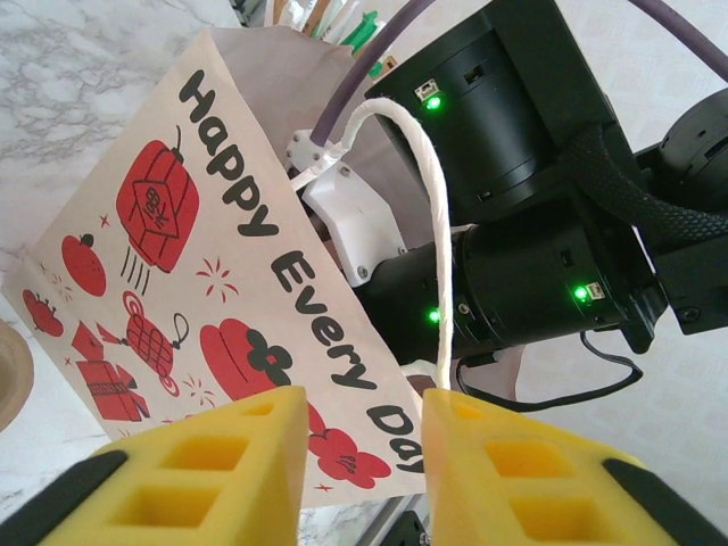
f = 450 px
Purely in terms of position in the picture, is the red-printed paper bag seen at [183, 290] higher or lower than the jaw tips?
Higher.
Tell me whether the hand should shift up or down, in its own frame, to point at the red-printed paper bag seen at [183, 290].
Down.
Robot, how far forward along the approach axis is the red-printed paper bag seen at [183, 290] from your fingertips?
0.099 m.
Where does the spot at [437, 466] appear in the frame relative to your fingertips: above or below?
Below.
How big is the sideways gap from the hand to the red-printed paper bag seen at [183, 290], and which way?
0.083 m left.
